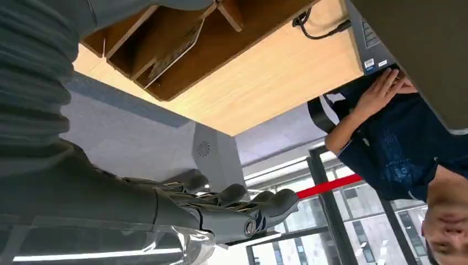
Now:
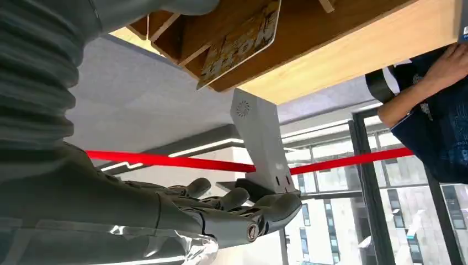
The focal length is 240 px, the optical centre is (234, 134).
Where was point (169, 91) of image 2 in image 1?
[128, 138]
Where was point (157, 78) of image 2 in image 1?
[115, 125]
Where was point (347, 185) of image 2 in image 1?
[315, 222]
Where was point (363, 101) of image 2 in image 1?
[317, 138]
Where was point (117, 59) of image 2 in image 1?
[73, 108]
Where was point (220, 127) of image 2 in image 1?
[184, 173]
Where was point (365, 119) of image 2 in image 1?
[321, 155]
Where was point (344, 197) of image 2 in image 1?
[313, 234]
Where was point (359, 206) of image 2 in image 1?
[329, 244]
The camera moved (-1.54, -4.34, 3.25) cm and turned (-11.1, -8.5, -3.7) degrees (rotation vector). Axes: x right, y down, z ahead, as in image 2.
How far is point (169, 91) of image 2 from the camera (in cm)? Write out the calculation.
Match in image 1: (128, 138)
Lens distortion: small
Without the rotation = (128, 138) rotated by (11.1, 8.5, 3.7) degrees = (168, 86)
Parallax in y = 86 - 91 = -5 px, too small to triangulate
Depth by eye ≈ 218.5 cm
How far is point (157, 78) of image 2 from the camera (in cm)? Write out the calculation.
Match in image 1: (115, 125)
Lens distortion: small
Without the rotation = (115, 125) rotated by (11.1, 8.5, 3.7) degrees = (156, 73)
Parallax in y = 73 - 78 = -5 px, too small to triangulate
Depth by eye ≈ 193.7 cm
